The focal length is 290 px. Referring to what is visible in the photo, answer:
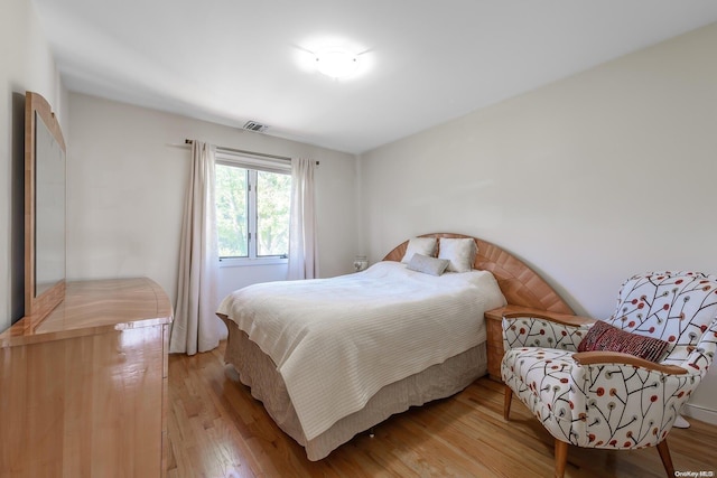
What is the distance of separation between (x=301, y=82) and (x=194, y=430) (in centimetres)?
263

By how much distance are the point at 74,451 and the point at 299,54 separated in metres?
2.39

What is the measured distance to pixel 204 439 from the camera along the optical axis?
66.6 inches

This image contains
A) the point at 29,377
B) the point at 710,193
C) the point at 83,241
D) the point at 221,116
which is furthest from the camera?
the point at 221,116

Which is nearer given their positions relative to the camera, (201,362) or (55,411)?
(55,411)

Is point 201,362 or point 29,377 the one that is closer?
point 29,377

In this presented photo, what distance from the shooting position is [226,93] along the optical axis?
103 inches

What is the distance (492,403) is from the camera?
2072 mm

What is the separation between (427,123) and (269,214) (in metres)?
2.25

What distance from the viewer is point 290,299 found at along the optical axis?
82.0 inches

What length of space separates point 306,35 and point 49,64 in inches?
69.5

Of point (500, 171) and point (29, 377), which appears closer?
point (29, 377)

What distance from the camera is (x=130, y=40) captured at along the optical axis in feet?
6.30

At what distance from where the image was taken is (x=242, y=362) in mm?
2307

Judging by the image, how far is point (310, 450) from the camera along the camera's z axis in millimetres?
1435

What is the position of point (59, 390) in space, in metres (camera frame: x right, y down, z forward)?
(-1.05, 0.53, 1.02)

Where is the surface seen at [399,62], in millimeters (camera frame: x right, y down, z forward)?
(305, -1322, 2164)

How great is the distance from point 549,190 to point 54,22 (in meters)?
3.71

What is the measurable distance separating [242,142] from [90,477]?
10.5 ft

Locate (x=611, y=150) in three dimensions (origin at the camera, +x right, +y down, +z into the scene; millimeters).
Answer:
(1914, -671, 2195)

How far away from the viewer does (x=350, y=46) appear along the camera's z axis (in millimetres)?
1975

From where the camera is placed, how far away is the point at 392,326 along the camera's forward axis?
1813 millimetres

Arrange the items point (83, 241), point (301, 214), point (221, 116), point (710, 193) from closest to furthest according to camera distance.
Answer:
point (710, 193)
point (83, 241)
point (221, 116)
point (301, 214)
